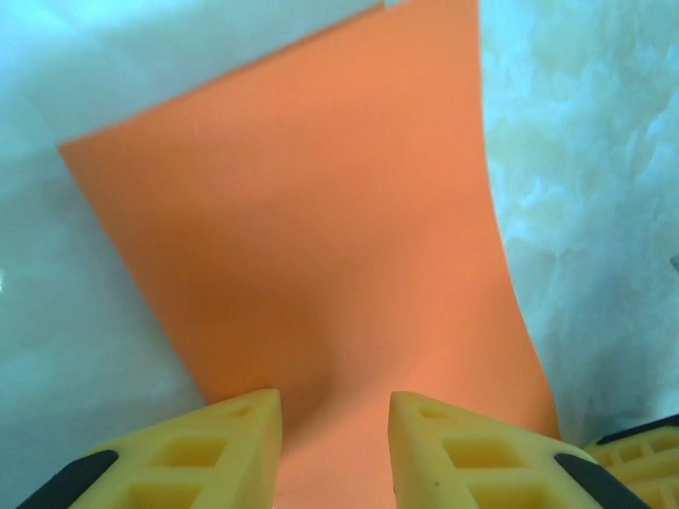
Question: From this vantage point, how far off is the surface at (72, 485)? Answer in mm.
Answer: 56 mm or so.

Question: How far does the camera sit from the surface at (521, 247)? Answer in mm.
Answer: Looks like 144 mm.

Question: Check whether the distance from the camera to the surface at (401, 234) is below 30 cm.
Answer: yes

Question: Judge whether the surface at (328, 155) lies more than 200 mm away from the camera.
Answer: no

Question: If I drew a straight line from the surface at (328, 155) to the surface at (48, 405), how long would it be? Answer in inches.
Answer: Looks like 3.1 in.

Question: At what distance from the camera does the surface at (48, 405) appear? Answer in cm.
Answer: It's about 7.8 cm away.

